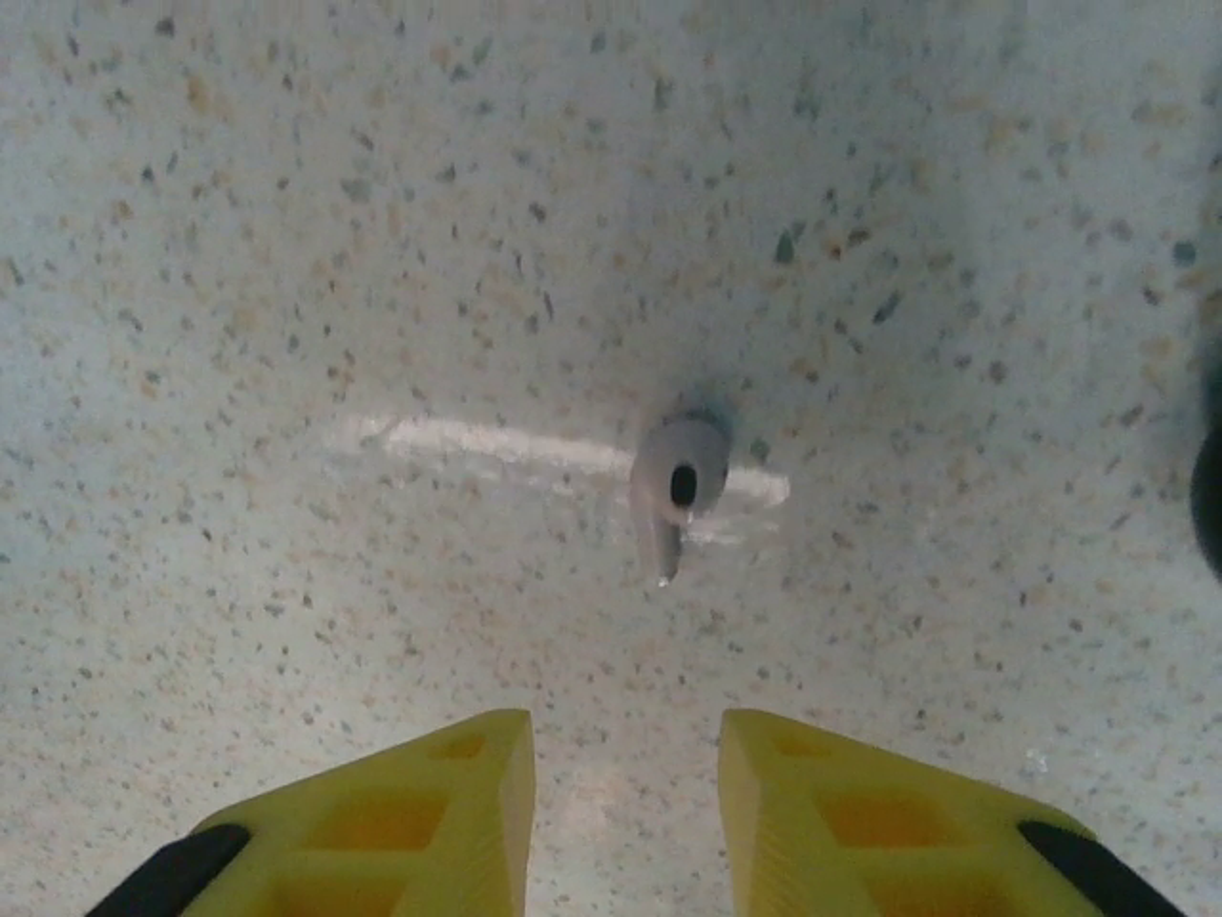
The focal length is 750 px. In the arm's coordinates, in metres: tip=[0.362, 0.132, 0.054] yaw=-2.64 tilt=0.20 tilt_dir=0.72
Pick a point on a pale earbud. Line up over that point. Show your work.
Pale earbud: pixel (678, 474)
Going straight down, the gripper lands at: (670, 550)
Gap right in the picture ≈ 0.002 m
Gap up in the picture ≈ 0.023 m
Picture right, in the arm's axes = (cos(yaw), sin(yaw)) = (cos(-2.64), sin(-2.64)) = (-0.877, -0.481)
Picture up, in the arm's axes = (-sin(yaw), cos(yaw)) = (0.481, -0.877)
Move = gap right · picture right + gap up · picture up = 0.002 · (-0.877, -0.481) + 0.023 · (0.481, -0.877) = (0.009, -0.021) m
Target = tip + move = (0.362, 0.132) + (0.009, -0.021) = (0.371, 0.111) m
Length of the move = √(0.009² + (-0.021)²) = 0.023 m
Lined up already (within 0.02 m)? 0.023 ≥ 0.02, so no
